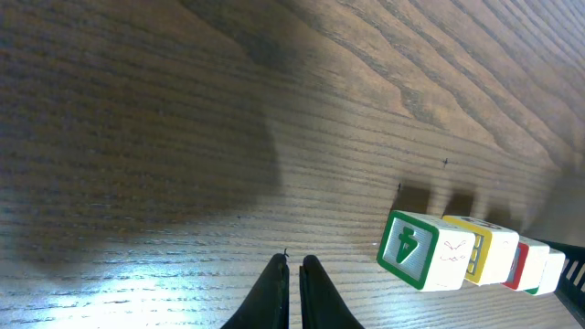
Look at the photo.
- Estimate the distance between the camera and the point at (x=201, y=230). I need it in cm. Format: JSON
- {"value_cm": 10.7}
- Estimate the distance between the camera and the point at (x=486, y=24). I need it in cm. Format: JSON
- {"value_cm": 16.7}
- Estimate the distance between the camera and the point at (x=251, y=210). I need it in cm. Format: JSON
- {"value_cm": 11.5}
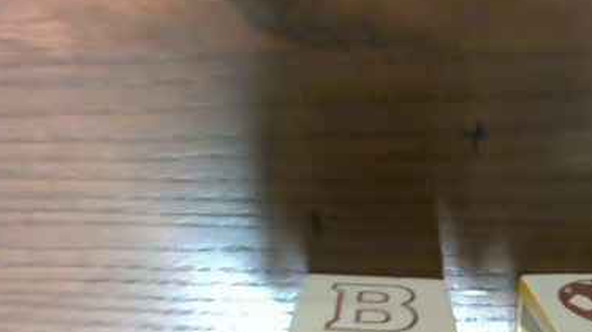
- Estimate the distance between the camera and the point at (x=494, y=231). I need it in cm. Format: JSON
- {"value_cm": 10.3}
- Estimate the distance between the camera and the point at (x=27, y=33). I need it in cm. Format: JSON
- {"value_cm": 11.2}
- Estimate the distance between the camera and the point at (x=148, y=68). I need it in cm. Format: JSON
- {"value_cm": 10.9}
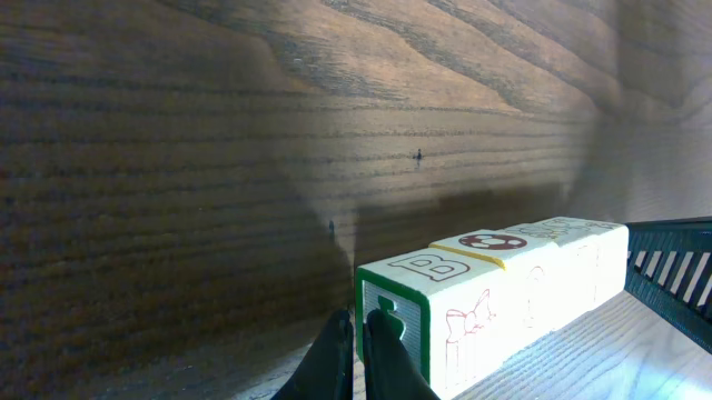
- Estimate the distance between the camera and the point at (x=29, y=140). I need it in cm. Format: JSON
- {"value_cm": 6.1}
- Estimate the distance between the camera and the point at (x=286, y=353). I need it in cm. Format: JSON
- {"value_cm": 9.4}
- Estimate the distance between the camera and the point at (x=109, y=275). I need it in cm. Format: JSON
- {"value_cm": 6.9}
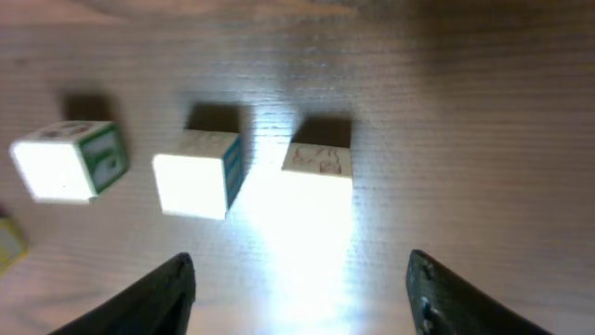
- Estimate the distance between the camera and the point at (x=167, y=162). I need it in cm. Format: JSON
- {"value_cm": 12.5}
- Estimate the distance between the camera and the point at (x=113, y=44). I need it in cm. Format: JSON
- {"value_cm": 13.5}
- Estimate the distance between the camera and the point at (x=185, y=23). I need it in cm. Format: JSON
- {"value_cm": 12.7}
